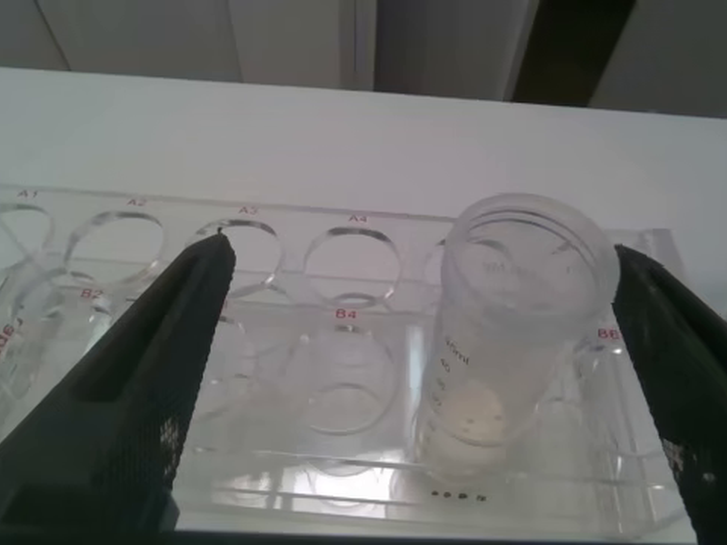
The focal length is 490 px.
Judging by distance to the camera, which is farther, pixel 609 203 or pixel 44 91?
pixel 44 91

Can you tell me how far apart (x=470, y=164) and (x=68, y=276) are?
0.659ft

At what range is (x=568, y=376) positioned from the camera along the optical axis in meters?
0.191

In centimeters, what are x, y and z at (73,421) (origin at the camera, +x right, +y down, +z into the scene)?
(-4.2, 2.2, 7.2)

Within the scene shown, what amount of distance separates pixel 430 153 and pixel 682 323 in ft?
0.652

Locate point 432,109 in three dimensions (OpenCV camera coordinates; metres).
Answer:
(0.042, -0.098, 0.296)

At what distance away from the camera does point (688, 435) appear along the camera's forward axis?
0.086 metres

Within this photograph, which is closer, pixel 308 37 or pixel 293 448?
pixel 293 448

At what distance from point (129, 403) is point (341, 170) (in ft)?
0.672

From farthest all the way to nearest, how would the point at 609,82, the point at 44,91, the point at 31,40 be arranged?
1. the point at 609,82
2. the point at 31,40
3. the point at 44,91

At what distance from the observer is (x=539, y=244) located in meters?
0.092

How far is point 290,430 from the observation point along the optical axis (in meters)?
0.180

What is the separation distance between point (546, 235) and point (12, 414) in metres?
0.190

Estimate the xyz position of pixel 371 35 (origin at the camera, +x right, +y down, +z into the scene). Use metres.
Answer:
(0.013, -0.360, 0.747)

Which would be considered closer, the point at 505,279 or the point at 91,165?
the point at 505,279

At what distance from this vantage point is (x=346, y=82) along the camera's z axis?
2.627 feet

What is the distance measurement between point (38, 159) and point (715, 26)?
4.337ft

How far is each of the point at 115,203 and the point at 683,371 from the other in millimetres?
161

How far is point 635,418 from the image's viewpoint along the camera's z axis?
7.45 inches

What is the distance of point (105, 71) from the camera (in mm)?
1113

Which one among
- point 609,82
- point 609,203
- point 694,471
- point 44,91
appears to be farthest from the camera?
point 609,82

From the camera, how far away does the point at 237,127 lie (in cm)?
27.8

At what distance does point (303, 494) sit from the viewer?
0.559ft
